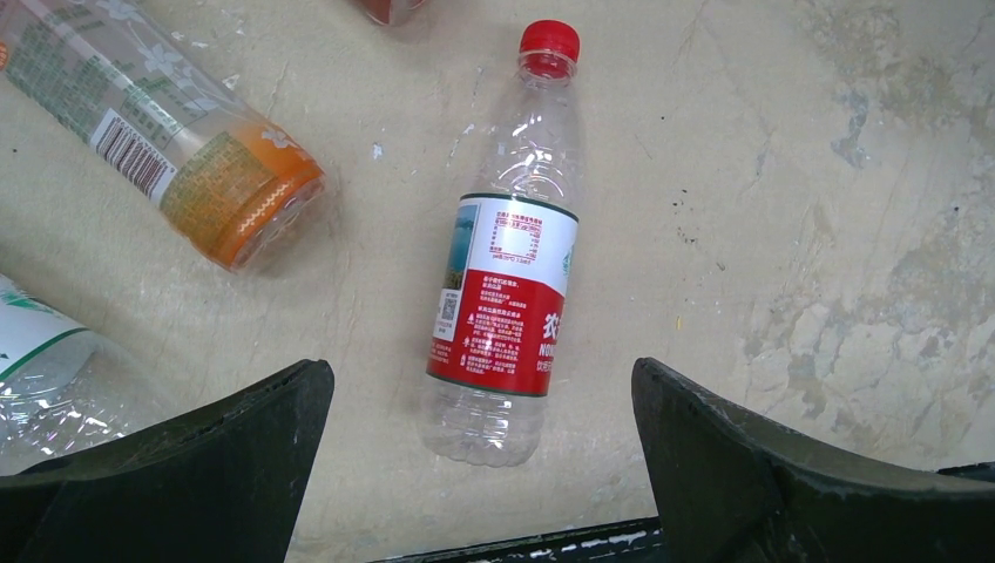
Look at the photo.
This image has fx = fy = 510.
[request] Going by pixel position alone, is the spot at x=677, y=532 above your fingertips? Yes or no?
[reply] No.
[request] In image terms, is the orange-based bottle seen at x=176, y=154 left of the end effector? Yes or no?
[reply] Yes
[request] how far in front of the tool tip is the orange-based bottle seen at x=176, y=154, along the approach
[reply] Something like 9 centimetres.
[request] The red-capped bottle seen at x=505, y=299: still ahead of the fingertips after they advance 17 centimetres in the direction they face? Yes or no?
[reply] No
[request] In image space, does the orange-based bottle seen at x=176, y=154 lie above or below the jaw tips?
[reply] In the picture, the orange-based bottle seen at x=176, y=154 is above the jaw tips.
